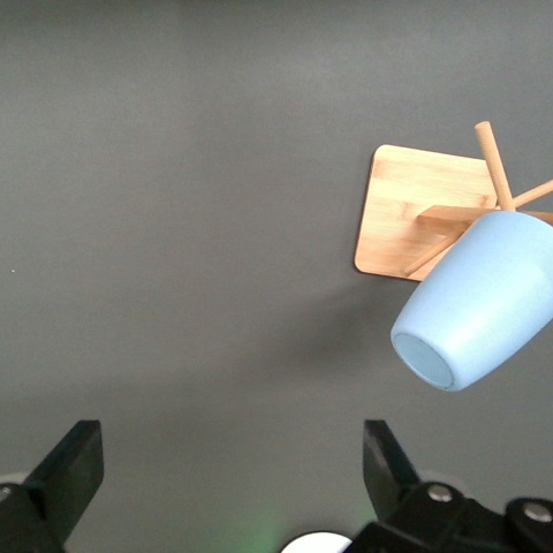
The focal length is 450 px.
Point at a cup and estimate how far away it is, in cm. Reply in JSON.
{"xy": [507, 277], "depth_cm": 26.0}
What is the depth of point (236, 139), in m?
0.564
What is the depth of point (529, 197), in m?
0.350
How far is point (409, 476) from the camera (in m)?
0.114
